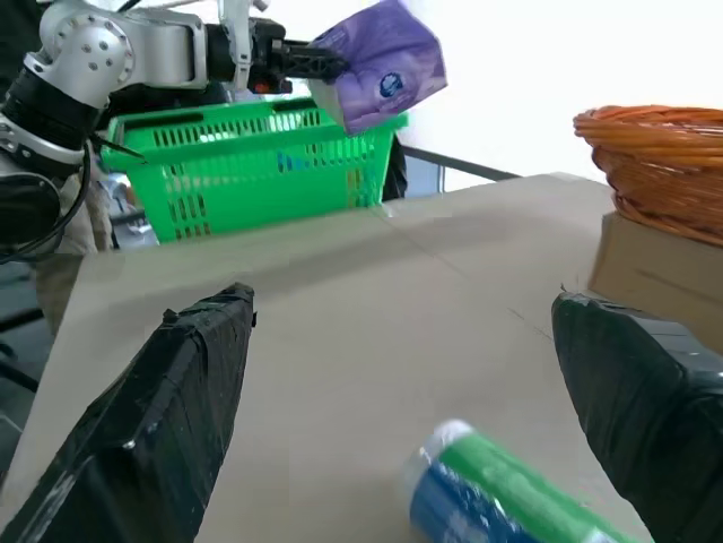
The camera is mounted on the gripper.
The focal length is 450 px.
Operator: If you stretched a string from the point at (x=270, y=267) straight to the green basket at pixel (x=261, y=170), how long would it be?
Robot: 169 mm
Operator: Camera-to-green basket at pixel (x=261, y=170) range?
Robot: 599 mm
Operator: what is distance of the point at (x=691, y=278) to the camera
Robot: 329 mm
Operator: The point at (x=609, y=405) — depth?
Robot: 78 mm
